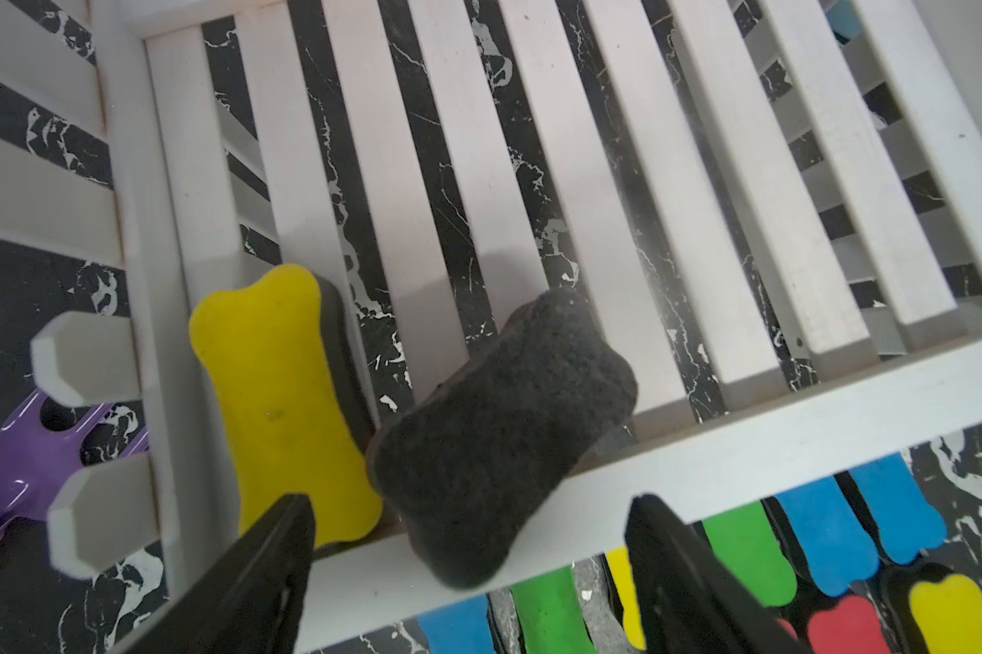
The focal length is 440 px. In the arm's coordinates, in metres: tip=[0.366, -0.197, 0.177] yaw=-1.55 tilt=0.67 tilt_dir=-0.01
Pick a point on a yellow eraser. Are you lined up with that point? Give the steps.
Yellow eraser: at (279, 405)
Where the gripper would land if lowered vertically: (472, 506)
Offset right in the picture ≈ -0.051 m
Offset up in the picture ≈ 0.021 m
Picture right, in the arm's axes = (cos(yaw), sin(yaw)) = (cos(-1.55), sin(-1.55)) = (0.021, -1.000)
Picture up, in the arm's axes = (-sin(yaw), cos(yaw)) = (1.000, 0.021)
Move = offset right × picture right + offset up × picture up = -0.051 × (0.021, -1.000) + 0.021 × (1.000, 0.021) = (0.020, 0.051) m
Target = tip + move = (0.366, -0.197) + (0.020, 0.051) = (0.386, -0.146) m
Length of the move = √(0.020² + 0.051²) = 0.055 m
Lined up (within 0.02 m)? 0.055 ≥ 0.02, so no
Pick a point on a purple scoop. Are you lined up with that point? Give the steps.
Purple scoop: at (32, 464)
Where the gripper would land if lowered vertically: (472, 506)
Offset right in the picture ≈ -0.244 m
Offset up in the picture ≈ -0.019 m, after correcting for the viewing angle (in raw pixels, the point is above the landing spot)
Picture right, in the arm's axes = (cos(yaw), sin(yaw)) = (cos(-1.55), sin(-1.55)) = (0.021, -1.000)
Picture up, in the arm's axes = (-sin(yaw), cos(yaw)) = (1.000, 0.021)
Move = offset right × picture right + offset up × picture up = -0.244 × (0.021, -1.000) + (-0.019) × (1.000, 0.021) = (-0.024, 0.244) m
Target = tip + move = (0.366, -0.197) + (-0.024, 0.244) = (0.342, 0.047) m
Length of the move = √((-0.024)² + 0.244²) = 0.245 m
Lined up (within 0.02 m)? 0.245 ≥ 0.02, so no
